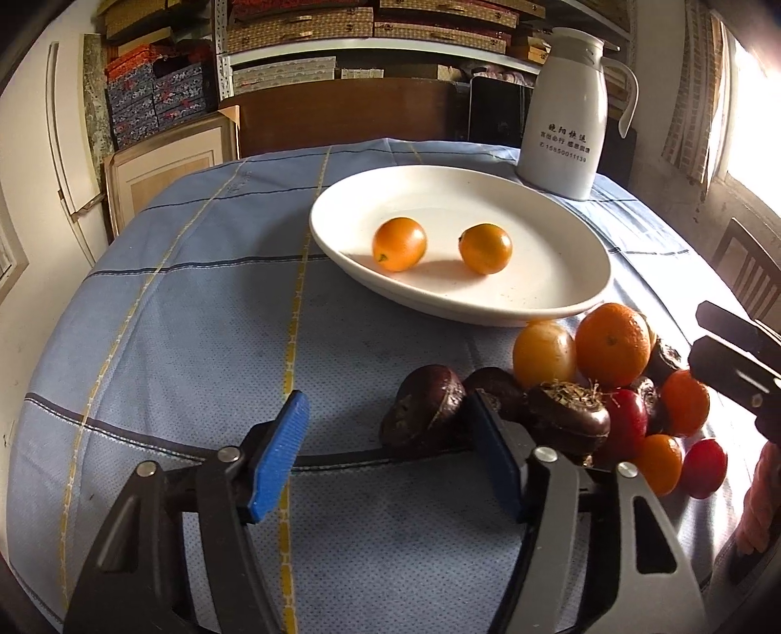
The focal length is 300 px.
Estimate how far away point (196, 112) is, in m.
0.803
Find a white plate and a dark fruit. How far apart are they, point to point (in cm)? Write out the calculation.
White plate: at (557, 273), depth ≈ 22.0 cm
Dark fruit: at (419, 425), depth ≈ 10.7 cm
Gap across the image ≈ 15.3 cm
Depth gap = 22.0 − 10.7 = 11.3 cm
Total distance = √(gap across the image² + depth gap²) = √(15.3² + 11.3²) = 19.0 cm
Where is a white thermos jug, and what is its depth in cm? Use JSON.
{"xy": [567, 110], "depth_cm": 29.9}
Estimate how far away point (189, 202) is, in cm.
33.4
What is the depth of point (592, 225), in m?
0.315
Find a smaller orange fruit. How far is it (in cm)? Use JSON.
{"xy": [483, 245], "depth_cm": 18.8}
